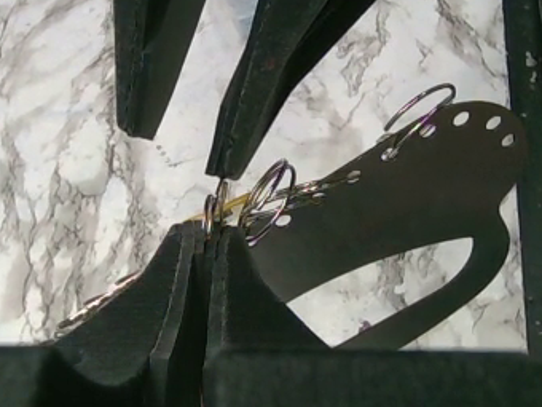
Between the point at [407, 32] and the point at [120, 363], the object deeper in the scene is the point at [407, 32].
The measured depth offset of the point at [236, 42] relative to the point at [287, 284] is 0.38 metres.
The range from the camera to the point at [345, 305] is 0.41 metres.
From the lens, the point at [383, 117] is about 0.47 metres away.
